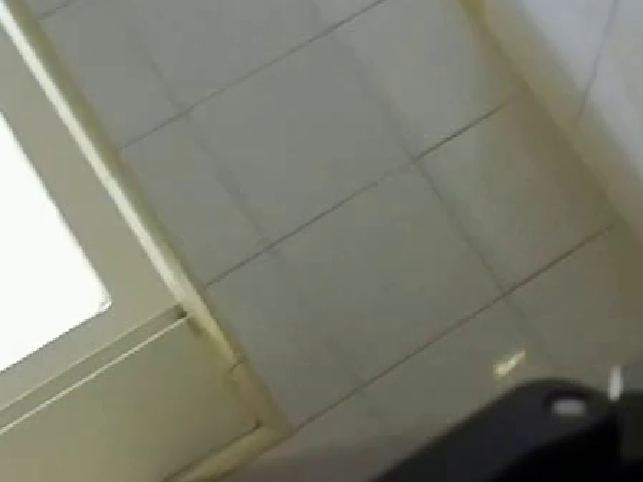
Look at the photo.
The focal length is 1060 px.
In camera coordinates, the spot at pixel column 423, row 121 has a depth of 70.7 centimeters.
The 3D distance between the spot at pixel column 423, row 121 and the spot at pixel column 53, row 301 comes to 27.2 centimeters.
In camera coordinates, the spot at pixel column 53, row 301 has a depth of 75.4 centimeters.
In this image, the depth of the spot at pixel column 138, row 236 is roughly 72.9 centimeters.
